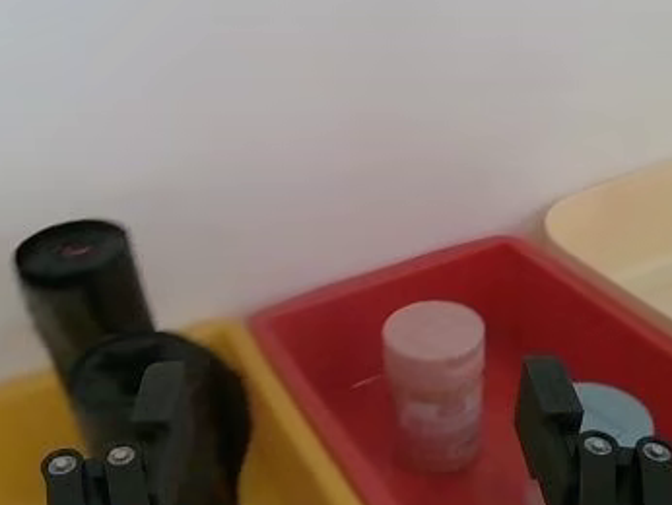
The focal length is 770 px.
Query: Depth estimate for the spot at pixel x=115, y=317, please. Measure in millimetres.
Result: Around 307 millimetres.
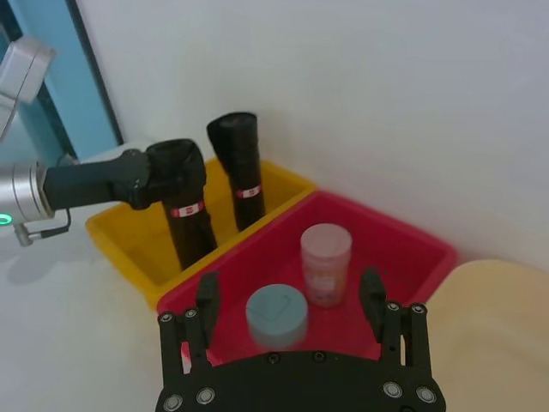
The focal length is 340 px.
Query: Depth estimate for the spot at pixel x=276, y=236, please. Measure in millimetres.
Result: Around 381 millimetres.
